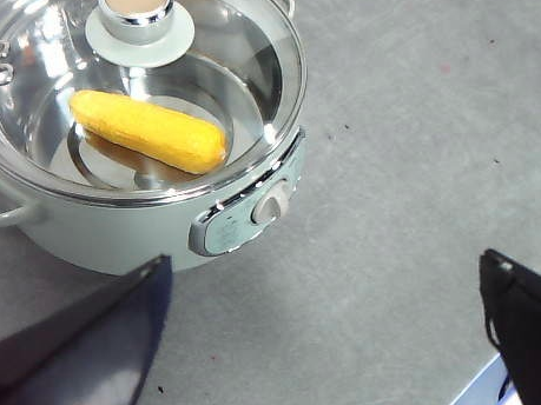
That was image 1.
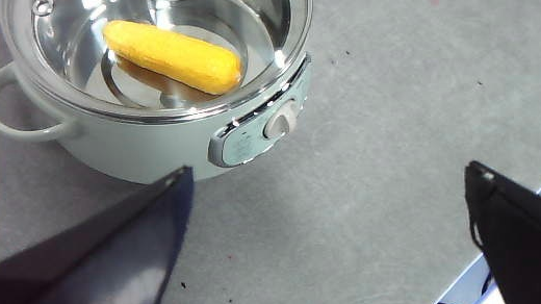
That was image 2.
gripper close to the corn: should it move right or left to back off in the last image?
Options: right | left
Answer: right
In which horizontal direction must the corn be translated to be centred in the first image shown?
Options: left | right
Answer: right
